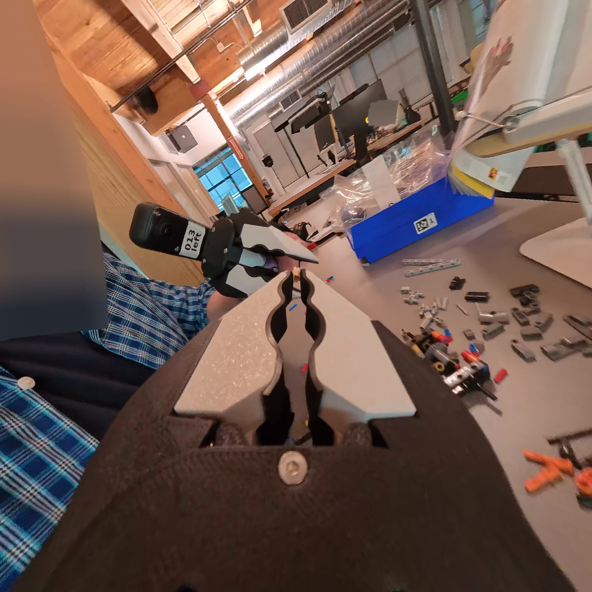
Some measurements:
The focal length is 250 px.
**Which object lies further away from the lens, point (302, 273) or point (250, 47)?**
point (250, 47)

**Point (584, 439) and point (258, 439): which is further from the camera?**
point (258, 439)

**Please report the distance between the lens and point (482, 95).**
approx. 28.0 centimetres

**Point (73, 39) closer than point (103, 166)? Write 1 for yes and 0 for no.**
0

